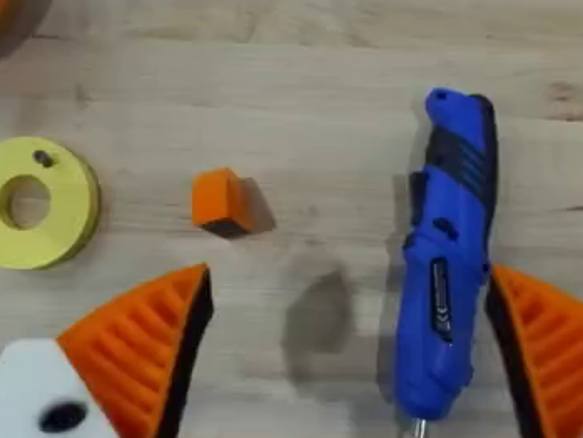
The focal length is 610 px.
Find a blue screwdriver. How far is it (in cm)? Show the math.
Position in the image: (453, 184)
Opposite edges: (434, 420), (461, 95)
Span in the image = sqrt((461 - 434)^2 + (420 - 95)^2) = 326 px
Real span: about 20.4 cm
Distance = focal length * real span / span in the image = 610 * 20.4 / 326 = 38.2 cm
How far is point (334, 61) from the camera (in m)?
0.431
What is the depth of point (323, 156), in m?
0.425
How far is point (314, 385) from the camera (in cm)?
41.3
